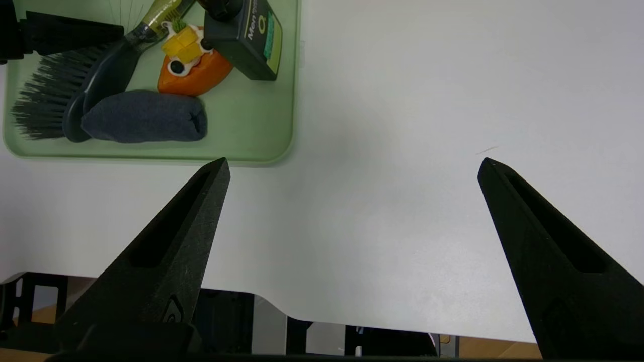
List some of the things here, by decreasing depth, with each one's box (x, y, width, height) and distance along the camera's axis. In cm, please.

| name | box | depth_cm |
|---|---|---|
| green plastic tray | [4, 0, 296, 164] | 36.8 |
| black brush | [12, 0, 182, 142] | 35.7 |
| orange toy | [157, 50, 76, 47] | 34.7 |
| rolled dark gray cloth | [82, 90, 125, 53] | 33.6 |
| dark green box | [204, 0, 78, 80] | 27.9 |

